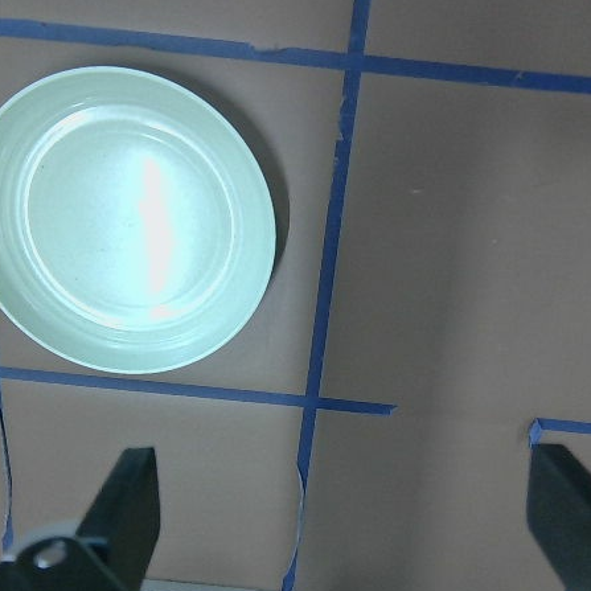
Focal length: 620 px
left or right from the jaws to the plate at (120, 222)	Left
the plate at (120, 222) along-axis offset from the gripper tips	25.6 cm
